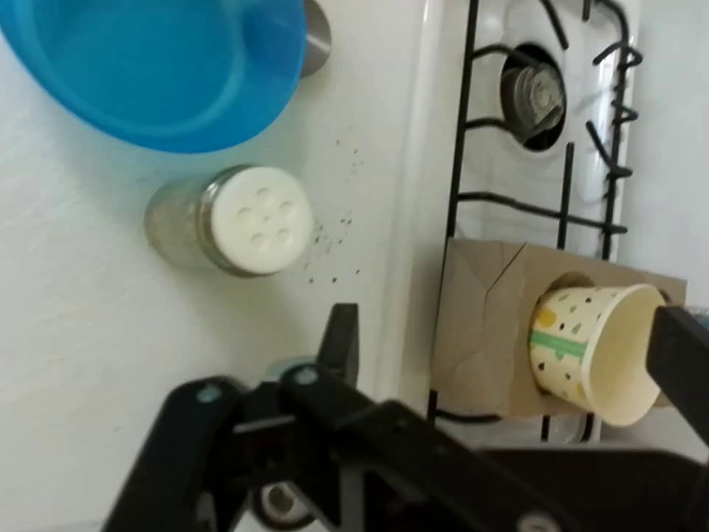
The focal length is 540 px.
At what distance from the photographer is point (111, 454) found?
0.26m

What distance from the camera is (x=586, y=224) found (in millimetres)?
499

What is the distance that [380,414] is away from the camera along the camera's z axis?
0.311 feet

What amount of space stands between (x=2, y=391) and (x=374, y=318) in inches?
7.45

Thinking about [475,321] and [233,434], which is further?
[475,321]

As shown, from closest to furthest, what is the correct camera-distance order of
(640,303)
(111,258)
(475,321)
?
(111,258) → (640,303) → (475,321)

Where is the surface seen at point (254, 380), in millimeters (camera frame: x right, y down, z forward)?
(-53, 62, 297)

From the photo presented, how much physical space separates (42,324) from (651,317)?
333mm

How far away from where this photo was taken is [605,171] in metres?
0.53

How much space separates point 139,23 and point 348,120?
4.62 inches

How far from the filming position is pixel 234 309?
0.29 metres

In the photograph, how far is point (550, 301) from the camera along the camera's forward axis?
0.34m

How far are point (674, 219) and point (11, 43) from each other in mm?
555

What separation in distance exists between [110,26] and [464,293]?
25.4 centimetres

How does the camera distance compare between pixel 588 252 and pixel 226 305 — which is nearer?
pixel 226 305

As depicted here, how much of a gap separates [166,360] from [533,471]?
220 millimetres

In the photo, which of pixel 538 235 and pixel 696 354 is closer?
pixel 696 354

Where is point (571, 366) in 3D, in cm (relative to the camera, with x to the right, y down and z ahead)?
(12.7, 5.9, 30.7)

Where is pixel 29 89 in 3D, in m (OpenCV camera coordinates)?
(-0.134, -0.073, 0.237)

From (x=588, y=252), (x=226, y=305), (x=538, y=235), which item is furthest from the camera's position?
(x=588, y=252)

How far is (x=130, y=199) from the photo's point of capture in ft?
0.85

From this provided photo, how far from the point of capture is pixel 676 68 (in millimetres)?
547

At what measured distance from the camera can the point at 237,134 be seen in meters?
0.24
